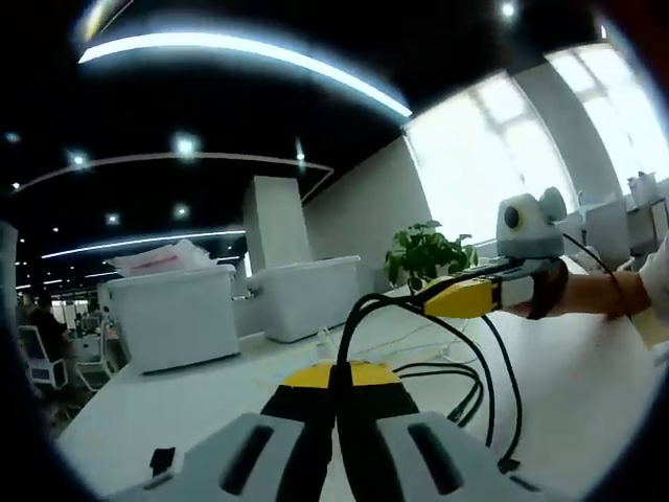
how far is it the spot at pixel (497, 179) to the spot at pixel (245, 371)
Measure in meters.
In the real scene, the spot at pixel (497, 179) and the spot at pixel (245, 371) are separated by 2.7 m, point to point.
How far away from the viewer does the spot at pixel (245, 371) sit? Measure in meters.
The distance between the lens and the spot at pixel (245, 371) is 0.4 m.
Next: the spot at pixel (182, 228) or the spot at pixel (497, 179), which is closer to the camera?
Between the spot at pixel (182, 228) and the spot at pixel (497, 179), the one more in the foreground is the spot at pixel (497, 179).
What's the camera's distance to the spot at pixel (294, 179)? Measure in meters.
From where the picture was taken, the spot at pixel (294, 179) is about 3.4 m away.
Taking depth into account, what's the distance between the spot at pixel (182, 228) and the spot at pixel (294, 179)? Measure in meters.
The spot at pixel (182, 228) and the spot at pixel (294, 179) are 3.0 m apart.
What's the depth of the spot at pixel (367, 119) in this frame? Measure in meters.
Measured from the camera, the spot at pixel (367, 119) is 2.7 m away.
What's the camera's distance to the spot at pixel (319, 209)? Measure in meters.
From the lens, the spot at pixel (319, 209) is about 4.4 m away.
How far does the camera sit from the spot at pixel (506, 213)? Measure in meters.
In camera coordinates, the spot at pixel (506, 213) has a depth of 0.2 m.
